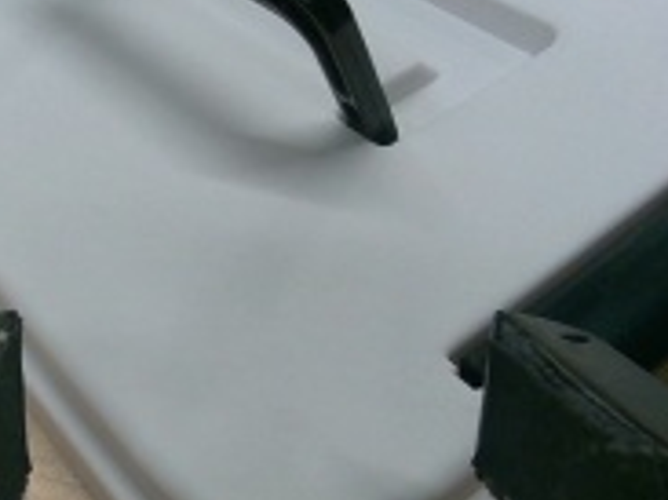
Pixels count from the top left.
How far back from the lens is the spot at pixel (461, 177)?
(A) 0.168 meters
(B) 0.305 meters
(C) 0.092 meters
(A) 0.168 meters
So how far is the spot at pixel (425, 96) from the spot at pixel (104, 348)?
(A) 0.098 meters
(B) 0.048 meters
(A) 0.098 meters
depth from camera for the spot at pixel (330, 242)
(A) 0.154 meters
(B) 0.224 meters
(A) 0.154 meters
